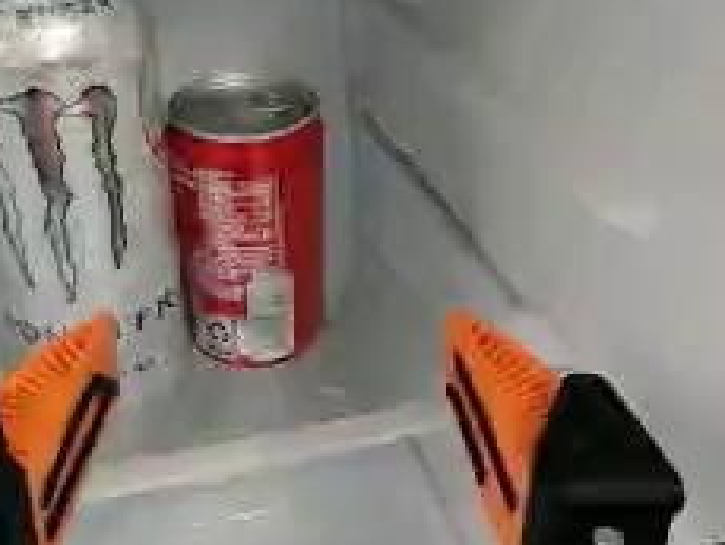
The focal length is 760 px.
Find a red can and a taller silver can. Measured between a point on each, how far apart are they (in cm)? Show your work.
Red can: pixel (251, 229), depth ~ 26.4 cm
Taller silver can: pixel (64, 163), depth ~ 22.0 cm
Offset in the image plane ~ 5.7 cm
Depth offset = 26.4 - 22.0 = 4.4 cm
Total distance = sqrt(offset in the image plane**2 + depth offset**2) = sqrt(5.7**2 + 4.4**2) = 7.2 cm
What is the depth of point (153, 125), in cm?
23.9
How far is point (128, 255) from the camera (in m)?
0.244
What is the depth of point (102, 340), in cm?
18.3
